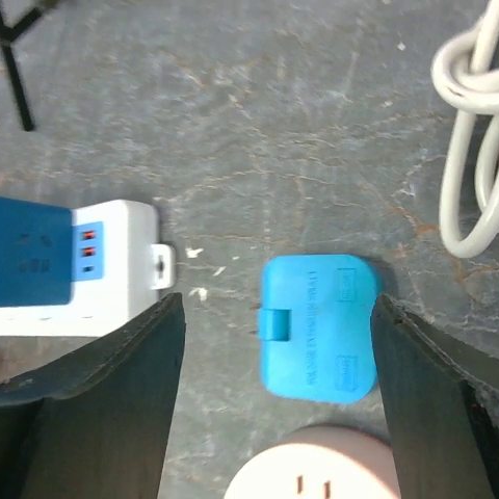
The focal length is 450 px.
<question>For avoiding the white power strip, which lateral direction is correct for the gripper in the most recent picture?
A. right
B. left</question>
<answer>A</answer>
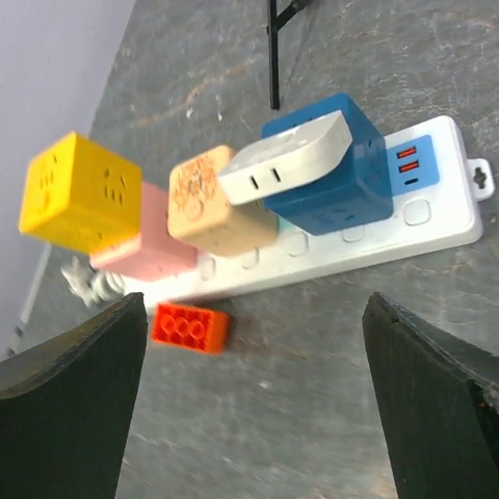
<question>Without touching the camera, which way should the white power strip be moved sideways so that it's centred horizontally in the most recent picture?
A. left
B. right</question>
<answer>A</answer>
